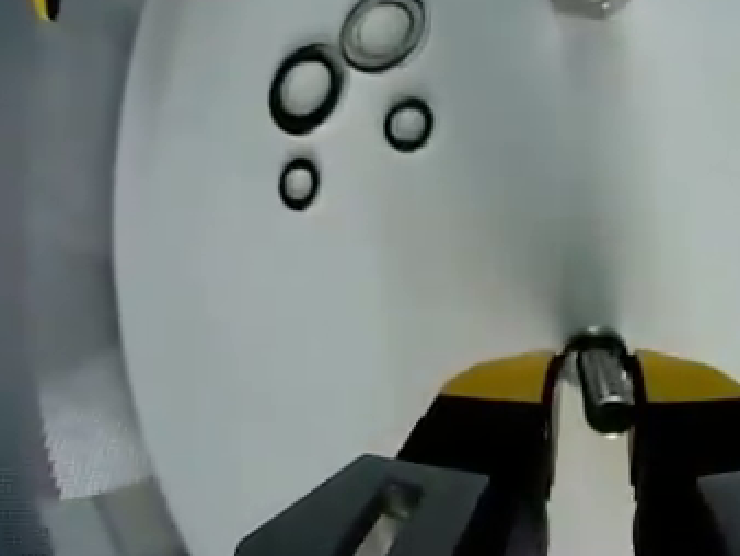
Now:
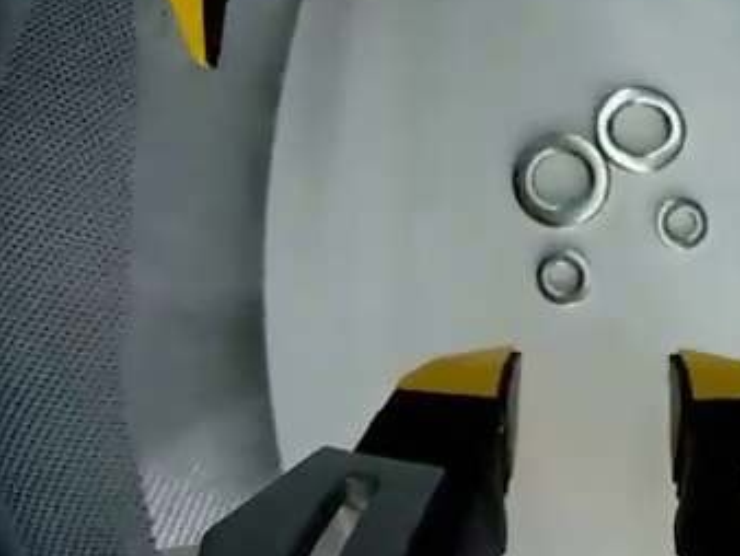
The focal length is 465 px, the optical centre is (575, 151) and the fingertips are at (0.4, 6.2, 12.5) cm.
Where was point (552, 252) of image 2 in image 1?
[294, 160]
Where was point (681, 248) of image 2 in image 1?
[406, 150]
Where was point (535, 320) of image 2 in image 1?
[278, 227]
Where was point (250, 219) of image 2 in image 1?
[112, 163]
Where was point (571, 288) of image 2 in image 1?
[307, 194]
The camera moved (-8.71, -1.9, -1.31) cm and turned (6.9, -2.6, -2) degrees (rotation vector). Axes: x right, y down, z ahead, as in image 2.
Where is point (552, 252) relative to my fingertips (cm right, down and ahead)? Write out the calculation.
Match in image 1: (294, 160)
Lens distortion: too large to triangulate
Depth by eye: about 16.2 cm
Right of the camera = (x - centre x) * depth / focal length = (552 - 575) * 16.2 / 465 = -0.8 cm
Down from the camera = (y - centre y) * depth / focal length = (252 - 151) * 16.2 / 465 = 3.5 cm
Offset = (right, down, depth) - fingertips = (-0.8, 3.5, 16.2) - (0.4, 6.2, 12.5) = (-1.2, -2.7, 3.7) cm
Would the fingertips close on that exact spot? no
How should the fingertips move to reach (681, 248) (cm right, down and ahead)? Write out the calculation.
Match in image 1: (406, 150)
Lens distortion: small
Without the rotation = (406, 150) rotated by (-6.9, 2.6, 2) degrees = (428, 200)
Parallax in x = 428 - 681 = -253 px
Pixels from centre = 428 - 575 = -147 px
Depth = (focal length * move right - pixels from centre * move ahead) / parallax = (465 * (-8.71) - (-147) * (-1.31)) / (-253) = (-4050.15 - 192.57) / (-253) = -4242.72 / (-253) = 16.8 cm
Right of the camera: about 4.0 cm
Down from the camera: about 3.6 cm
Offset = (right, down, depth) - fingertips = (4.0, 3.6, 16.8) - (0.4, 6.2, 12.5) = (3.6, -2.6, 4.3) cm
Would the fingertips close on that exact spot? no
